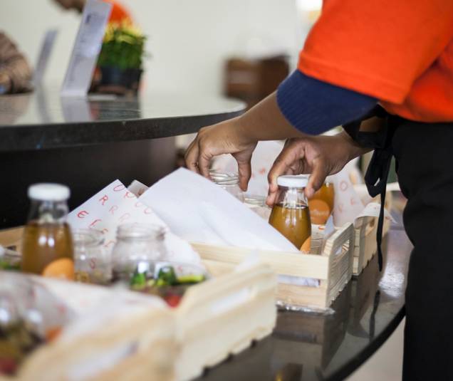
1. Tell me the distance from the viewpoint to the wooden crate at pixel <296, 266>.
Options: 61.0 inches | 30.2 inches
61.0 inches
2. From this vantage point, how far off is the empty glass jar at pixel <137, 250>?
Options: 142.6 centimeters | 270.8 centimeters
142.6 centimeters
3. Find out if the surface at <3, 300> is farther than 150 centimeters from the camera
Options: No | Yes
No
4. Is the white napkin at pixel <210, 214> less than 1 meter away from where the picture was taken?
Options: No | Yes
No
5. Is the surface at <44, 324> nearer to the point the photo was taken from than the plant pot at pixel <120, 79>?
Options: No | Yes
Yes
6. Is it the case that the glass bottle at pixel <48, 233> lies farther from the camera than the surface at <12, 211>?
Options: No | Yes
No
